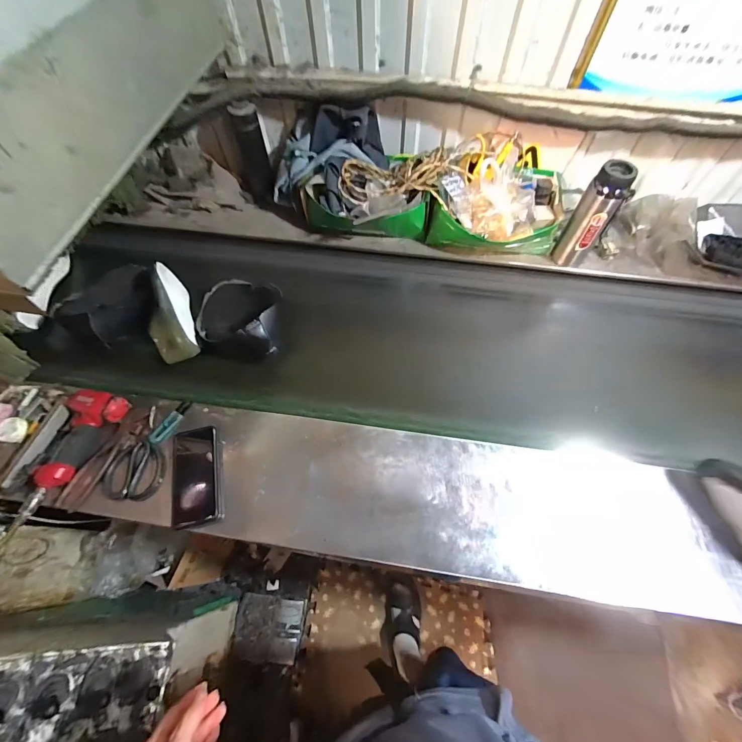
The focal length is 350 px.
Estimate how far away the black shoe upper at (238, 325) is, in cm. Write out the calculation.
Opposite edges: (195, 321), (279, 321)
Physical size across the view: about 19.0 cm
Size in pixels = 279 - 195 = 84 px
Distance = focal length * physical size / size in pixels = 350 * 19.0 / 84 = 79.2 cm
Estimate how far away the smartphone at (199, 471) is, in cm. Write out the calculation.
Opposite edges: (197, 428), (197, 527)
Physical size across the view: about 17.0 cm
Size in pixels = 527 - 428 = 99 px
Distance = focal length * physical size / size in pixels = 350 * 17.0 / 99 = 60.1 cm
